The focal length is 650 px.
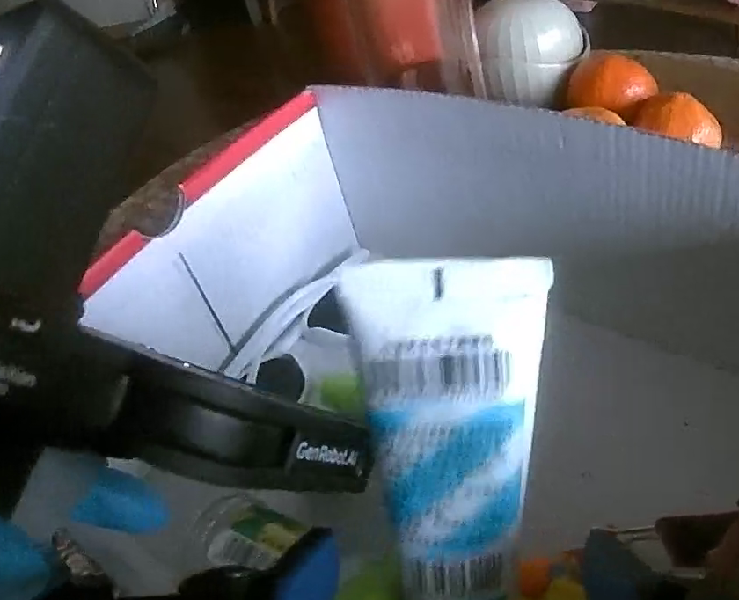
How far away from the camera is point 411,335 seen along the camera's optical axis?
0.120 m

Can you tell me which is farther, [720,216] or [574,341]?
[574,341]

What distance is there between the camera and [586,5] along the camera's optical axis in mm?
1567

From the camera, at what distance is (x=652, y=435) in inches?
9.49

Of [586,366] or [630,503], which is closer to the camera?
[630,503]

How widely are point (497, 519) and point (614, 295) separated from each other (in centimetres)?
16.6

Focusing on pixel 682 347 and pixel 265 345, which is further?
pixel 265 345

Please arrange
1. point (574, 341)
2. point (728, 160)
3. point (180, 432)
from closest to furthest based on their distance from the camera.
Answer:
1. point (180, 432)
2. point (728, 160)
3. point (574, 341)

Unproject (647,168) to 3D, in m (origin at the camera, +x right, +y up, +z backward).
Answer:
(0.099, 0.050, -0.221)

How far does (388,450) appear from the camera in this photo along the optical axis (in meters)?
0.128

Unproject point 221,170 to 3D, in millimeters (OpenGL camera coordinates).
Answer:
(-66, 58, -283)

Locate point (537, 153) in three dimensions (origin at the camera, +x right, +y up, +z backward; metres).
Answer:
(0.065, 0.060, -0.252)

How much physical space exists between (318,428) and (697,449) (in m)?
0.170

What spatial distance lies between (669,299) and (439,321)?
17.0 cm

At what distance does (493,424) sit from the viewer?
120 millimetres

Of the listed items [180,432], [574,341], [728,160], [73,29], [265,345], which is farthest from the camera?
[265,345]

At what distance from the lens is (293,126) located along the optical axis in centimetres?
30.8

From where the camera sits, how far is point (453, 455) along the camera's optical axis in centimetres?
12.2

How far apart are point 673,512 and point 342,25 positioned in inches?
13.14

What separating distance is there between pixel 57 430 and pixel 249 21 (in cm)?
252.2

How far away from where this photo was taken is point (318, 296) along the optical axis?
330 mm

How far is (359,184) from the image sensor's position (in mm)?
336

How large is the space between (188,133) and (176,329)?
65.83 inches
